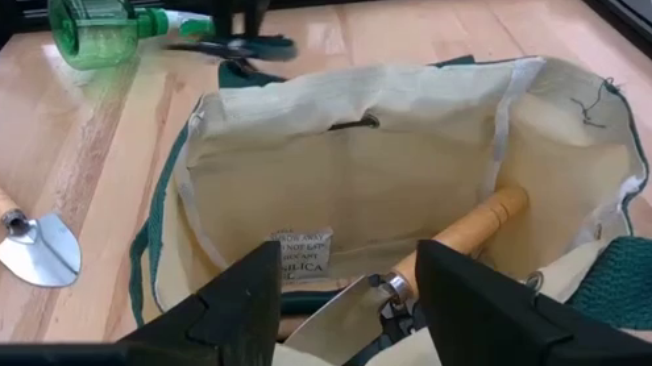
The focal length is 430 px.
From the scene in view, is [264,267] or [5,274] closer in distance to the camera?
[264,267]

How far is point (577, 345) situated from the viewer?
58 millimetres

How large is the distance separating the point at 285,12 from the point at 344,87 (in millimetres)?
393

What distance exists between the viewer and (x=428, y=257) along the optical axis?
9.8 centimetres

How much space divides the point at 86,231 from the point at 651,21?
58.7 cm

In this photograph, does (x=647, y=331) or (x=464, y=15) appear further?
(x=464, y=15)

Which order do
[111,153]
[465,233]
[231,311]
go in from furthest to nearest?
[111,153], [465,233], [231,311]

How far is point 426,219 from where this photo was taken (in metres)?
0.26

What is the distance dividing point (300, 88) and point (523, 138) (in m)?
0.11

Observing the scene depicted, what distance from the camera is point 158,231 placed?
15.9 cm

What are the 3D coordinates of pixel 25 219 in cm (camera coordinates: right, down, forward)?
(-23.0, 2.8, 31.4)

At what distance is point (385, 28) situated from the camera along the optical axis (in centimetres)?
50.8

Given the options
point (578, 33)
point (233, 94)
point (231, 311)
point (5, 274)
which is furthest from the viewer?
point (578, 33)

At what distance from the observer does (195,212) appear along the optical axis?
192 millimetres

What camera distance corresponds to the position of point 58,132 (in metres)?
0.39

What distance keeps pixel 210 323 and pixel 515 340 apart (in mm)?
46

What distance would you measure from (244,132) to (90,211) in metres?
0.21

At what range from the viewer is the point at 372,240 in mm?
269

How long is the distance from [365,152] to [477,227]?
0.07 meters

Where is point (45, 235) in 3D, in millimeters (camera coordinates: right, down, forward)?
(-210, 39, 308)

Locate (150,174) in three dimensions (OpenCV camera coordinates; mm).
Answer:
(-148, -7, 354)

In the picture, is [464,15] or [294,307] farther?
[464,15]

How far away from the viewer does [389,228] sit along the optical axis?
0.27 meters
